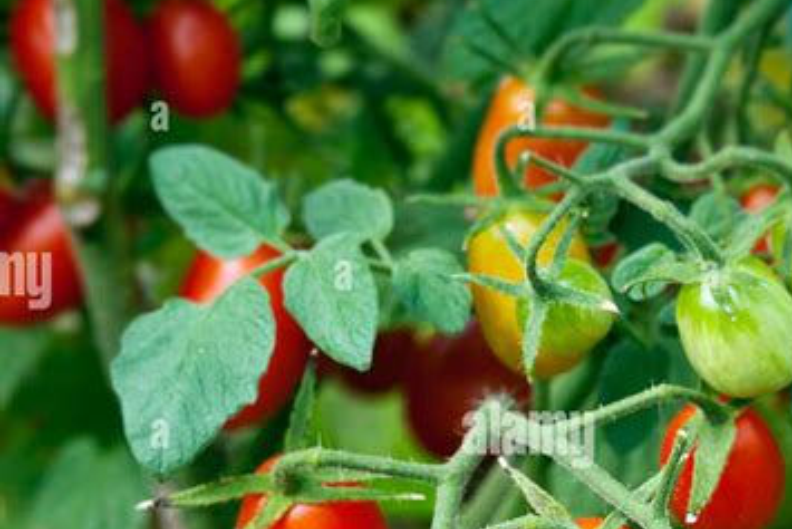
Please tell me the depth of the spot at pixel x=150, y=23 as seen from the camera. Tell me briefly. Answer: Around 78.2 cm.
Figure out whether the spot at pixel x=157, y=16 or the ripe red tomato at x=284, y=329 is nearer the camera. Tell me briefly. Answer: The ripe red tomato at x=284, y=329, by the look of it.
What's the camera's distance to the spot at pixel x=132, y=510? Tell me briefly. Answer: The camera is 80.5 cm from the spot at pixel x=132, y=510.
Find the real distance, not the image one, between the ripe red tomato at x=284, y=329 and the spot at pixel x=157, y=16. Tell me briefly. Answer: Just about 16.0 cm.
depth from camera for the spot at pixel x=349, y=331
Tell me briefly. Answer: Estimated at 58.7 cm.
The spot at pixel x=150, y=23 to the spot at pixel x=349, y=331, how far? Tell me briefly. Answer: I get 22.4 cm.
